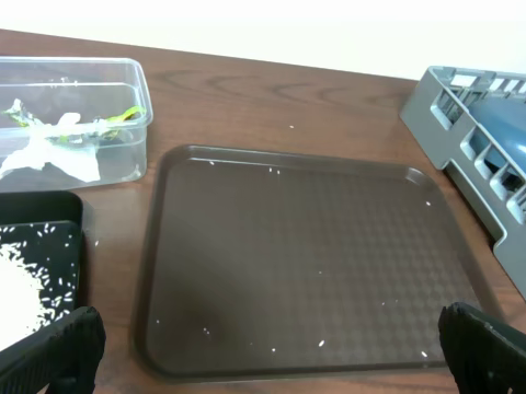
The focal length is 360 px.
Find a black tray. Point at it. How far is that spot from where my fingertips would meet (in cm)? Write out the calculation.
Where the fingertips would meet: pixel (269, 323), depth ≈ 9.5 cm
Black tray: pixel (308, 264), depth ≈ 41.7 cm
Forward = object depth - fingertip depth = 41.7 - 9.5 = 32.2 cm
Right of the fingertips ≈ 4.2 cm
Down from the fingertips ≈ 4.5 cm
Distance = √(forward² + right² + down²) = √(32.2² + 4.2² + 4.5²) = 32.8 cm
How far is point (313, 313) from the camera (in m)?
0.378
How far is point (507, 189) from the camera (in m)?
0.483
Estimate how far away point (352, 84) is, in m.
0.720
